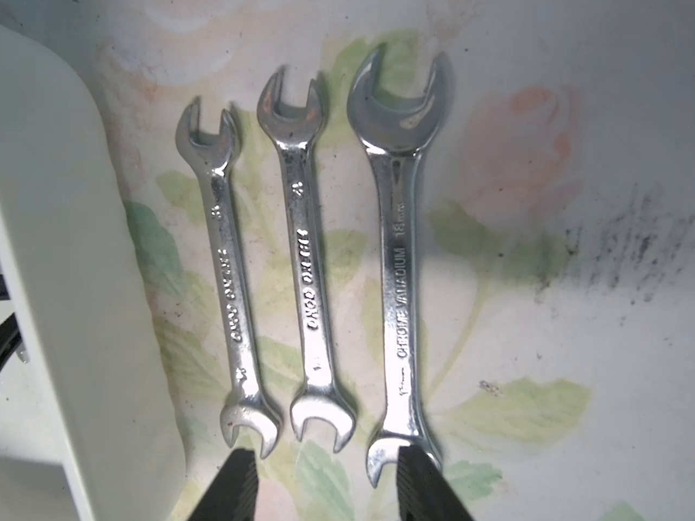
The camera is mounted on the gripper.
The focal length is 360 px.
The open-end wrench at pixel 396,132 closer than 6.2 inches to the fingertips? Write 1 for yes and 0 for no.

1

